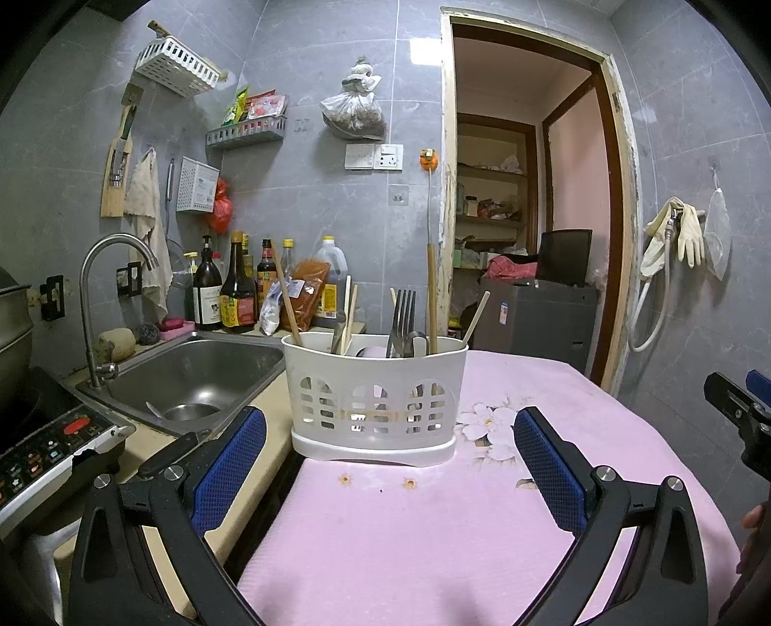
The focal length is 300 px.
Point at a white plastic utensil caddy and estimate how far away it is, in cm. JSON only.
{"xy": [354, 407], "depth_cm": 27.6}
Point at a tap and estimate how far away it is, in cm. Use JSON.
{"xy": [140, 244], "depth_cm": 36.1}
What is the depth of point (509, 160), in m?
1.86
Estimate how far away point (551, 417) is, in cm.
37.8
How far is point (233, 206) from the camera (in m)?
0.84
